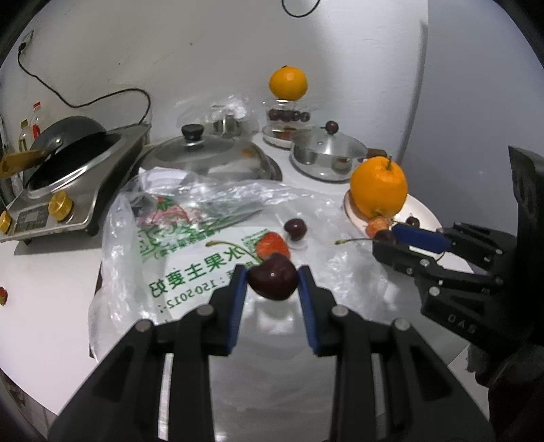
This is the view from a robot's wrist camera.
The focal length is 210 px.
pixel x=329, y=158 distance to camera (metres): 0.35
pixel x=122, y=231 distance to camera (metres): 0.16
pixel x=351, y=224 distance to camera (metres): 0.25
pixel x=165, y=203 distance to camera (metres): 0.23
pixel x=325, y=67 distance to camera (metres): 0.51
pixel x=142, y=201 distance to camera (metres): 0.22
